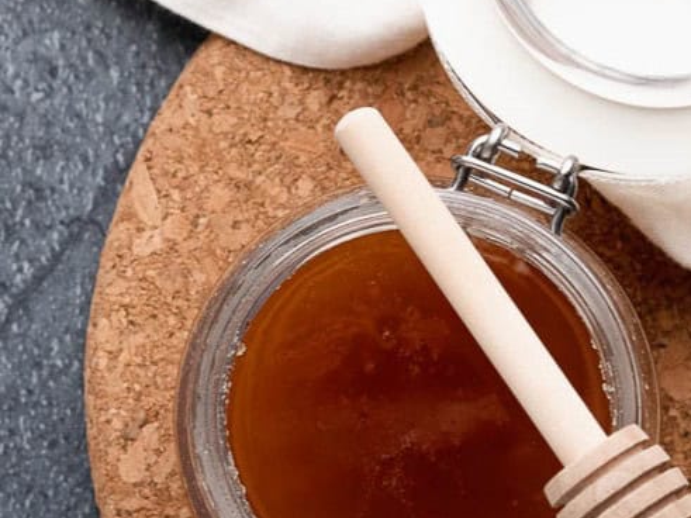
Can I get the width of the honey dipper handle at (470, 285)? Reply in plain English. Looks like 0.010 meters.
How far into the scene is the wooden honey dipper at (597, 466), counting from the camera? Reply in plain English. Around 0.421 meters.
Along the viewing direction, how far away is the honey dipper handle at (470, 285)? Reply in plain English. Roughly 0.427 meters.
